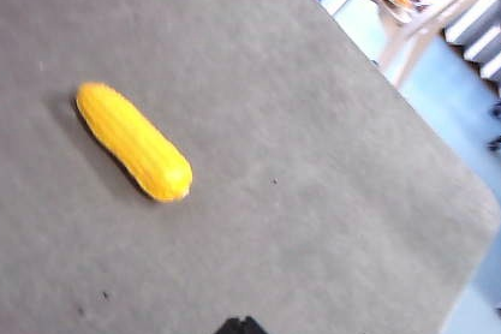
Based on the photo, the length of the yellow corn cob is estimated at 0.144 metres.
